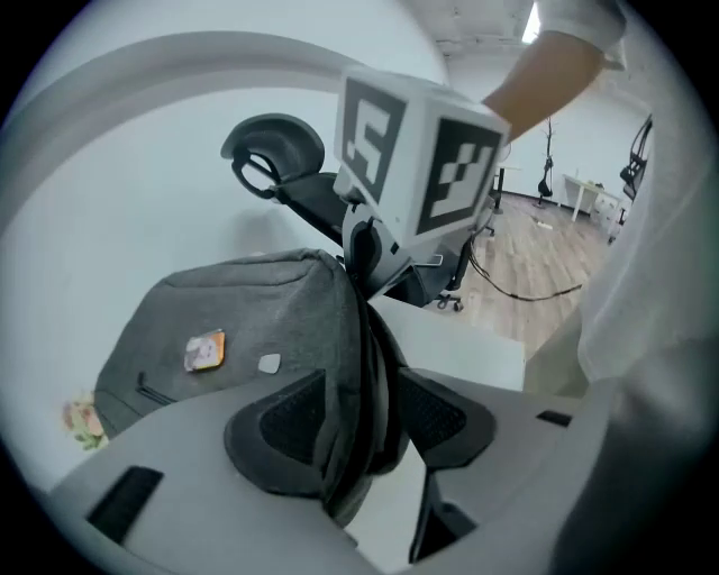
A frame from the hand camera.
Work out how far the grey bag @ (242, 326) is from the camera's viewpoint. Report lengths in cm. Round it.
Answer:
15 centimeters or so.
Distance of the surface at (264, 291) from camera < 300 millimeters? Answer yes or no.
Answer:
Yes
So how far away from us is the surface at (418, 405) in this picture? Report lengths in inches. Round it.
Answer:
Roughly 3 inches.
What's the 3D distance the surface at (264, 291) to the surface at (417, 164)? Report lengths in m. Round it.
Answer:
0.20 meters
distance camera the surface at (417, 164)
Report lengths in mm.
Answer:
Maybe 52 millimeters.
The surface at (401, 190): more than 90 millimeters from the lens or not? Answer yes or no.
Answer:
No
